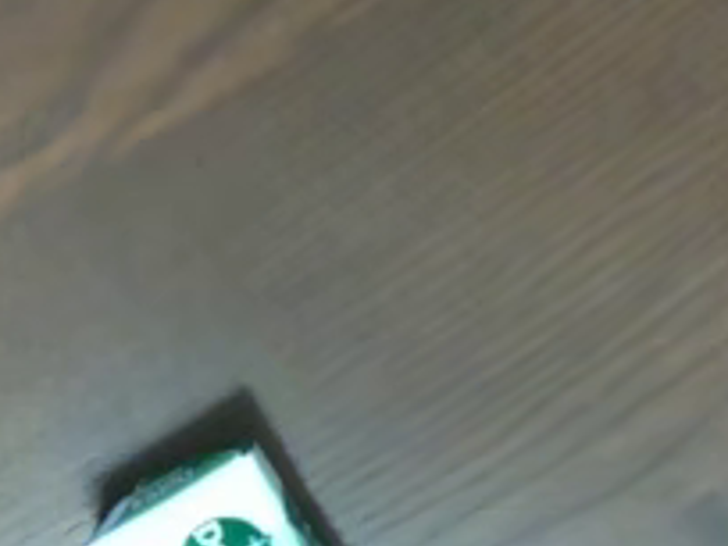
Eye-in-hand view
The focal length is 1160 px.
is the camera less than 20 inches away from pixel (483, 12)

yes

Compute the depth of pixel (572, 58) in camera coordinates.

13.9 inches

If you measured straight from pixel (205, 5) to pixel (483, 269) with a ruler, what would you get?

4.5 inches

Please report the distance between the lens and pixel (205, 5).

13.5 inches

